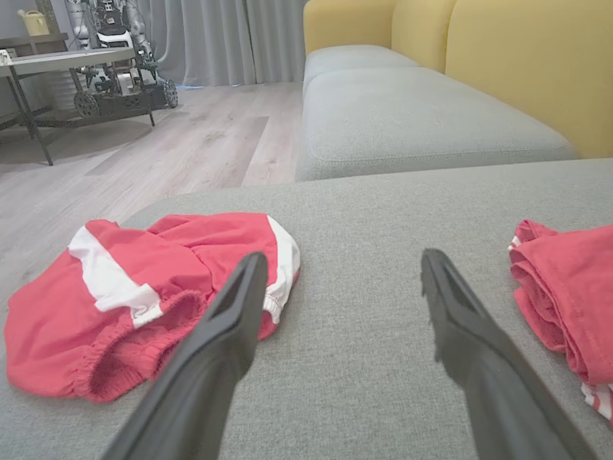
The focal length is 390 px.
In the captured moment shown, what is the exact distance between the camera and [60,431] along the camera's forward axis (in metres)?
0.263

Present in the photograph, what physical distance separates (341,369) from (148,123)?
8.187 feet

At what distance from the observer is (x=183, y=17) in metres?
3.238

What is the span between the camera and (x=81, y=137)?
2.265 metres

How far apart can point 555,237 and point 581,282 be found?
49 millimetres

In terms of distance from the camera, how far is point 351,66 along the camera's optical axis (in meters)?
1.621

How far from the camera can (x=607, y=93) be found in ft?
2.117

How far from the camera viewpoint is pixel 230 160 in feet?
5.686

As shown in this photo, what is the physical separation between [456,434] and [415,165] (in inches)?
21.80

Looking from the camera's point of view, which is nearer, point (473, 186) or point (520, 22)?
point (473, 186)

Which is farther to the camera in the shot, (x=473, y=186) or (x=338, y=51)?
(x=338, y=51)

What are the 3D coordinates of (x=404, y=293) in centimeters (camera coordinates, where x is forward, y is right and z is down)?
(31.4, 7.8, 5.1)

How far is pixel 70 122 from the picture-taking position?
7.548 feet

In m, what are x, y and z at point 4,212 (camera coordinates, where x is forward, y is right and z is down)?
(1.453, -1.076, -0.063)

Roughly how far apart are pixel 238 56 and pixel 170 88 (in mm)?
903

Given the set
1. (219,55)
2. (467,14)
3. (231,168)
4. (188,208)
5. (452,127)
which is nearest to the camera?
(188,208)

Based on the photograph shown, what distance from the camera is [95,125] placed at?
2.483m
